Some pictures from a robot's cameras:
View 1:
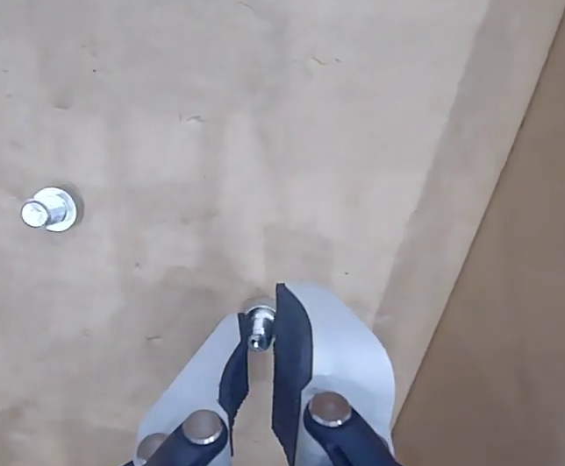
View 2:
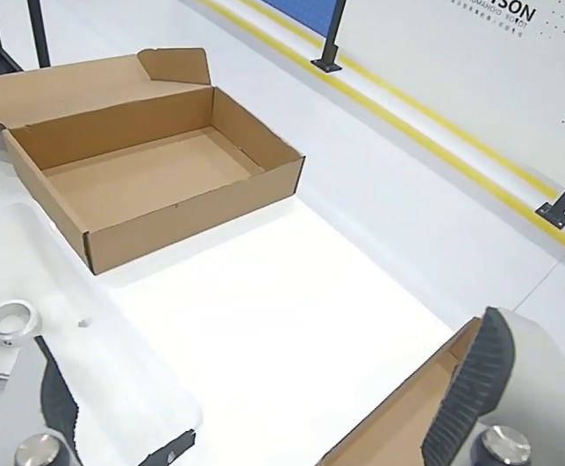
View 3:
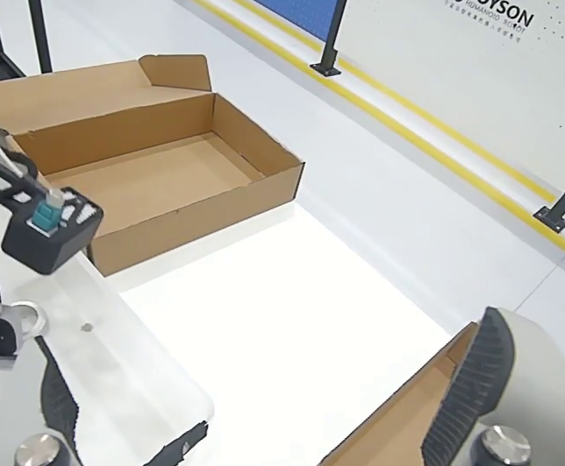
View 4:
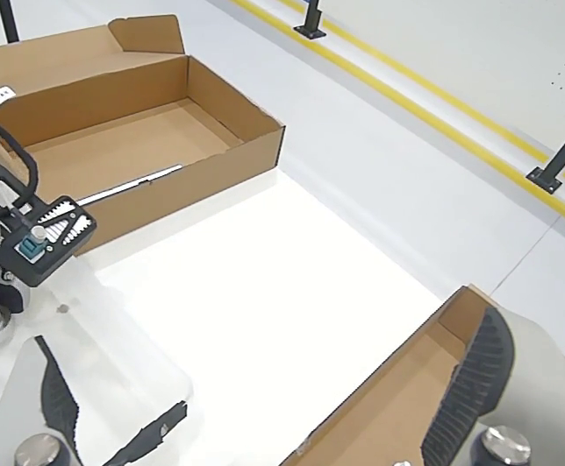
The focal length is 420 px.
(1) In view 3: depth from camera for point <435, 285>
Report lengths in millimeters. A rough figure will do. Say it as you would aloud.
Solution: one thousand three hundred twenty-seven millimetres
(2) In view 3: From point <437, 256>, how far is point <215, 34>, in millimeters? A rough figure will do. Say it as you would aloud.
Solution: one thousand five hundred ninety millimetres
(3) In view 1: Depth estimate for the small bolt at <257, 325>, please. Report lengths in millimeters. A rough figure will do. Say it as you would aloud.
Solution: one hundred twenty-five millimetres
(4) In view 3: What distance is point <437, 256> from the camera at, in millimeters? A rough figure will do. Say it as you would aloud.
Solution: one thousand four hundred seventeen millimetres
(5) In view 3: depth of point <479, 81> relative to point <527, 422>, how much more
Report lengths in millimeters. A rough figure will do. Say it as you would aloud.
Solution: one thousand six hundred sixty millimetres
